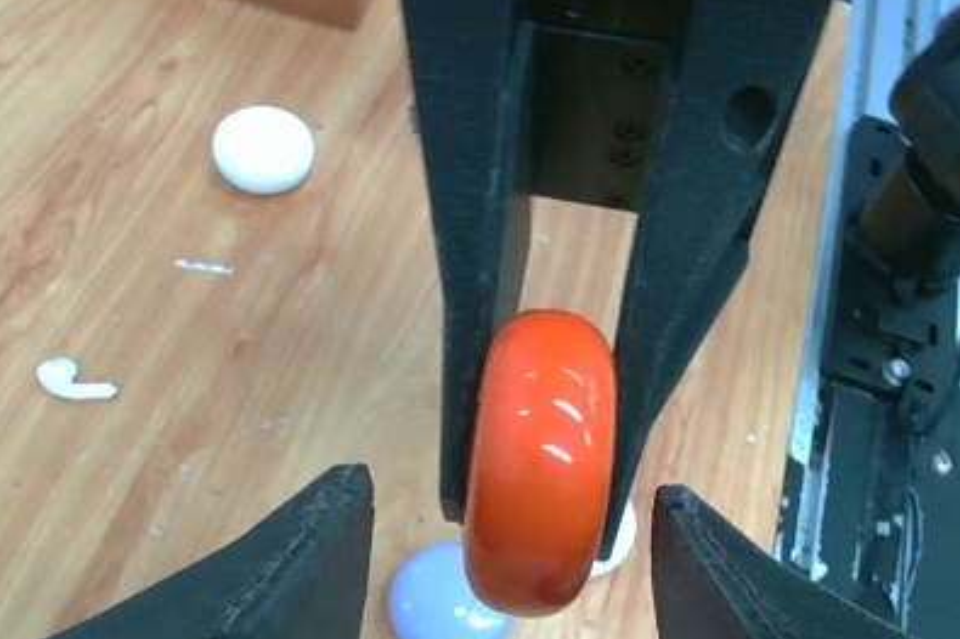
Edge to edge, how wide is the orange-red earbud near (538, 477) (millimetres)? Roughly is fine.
Roughly 20 mm.
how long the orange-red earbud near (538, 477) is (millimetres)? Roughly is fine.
Roughly 46 mm.
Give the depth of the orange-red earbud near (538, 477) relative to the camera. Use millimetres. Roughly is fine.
Roughly 132 mm.
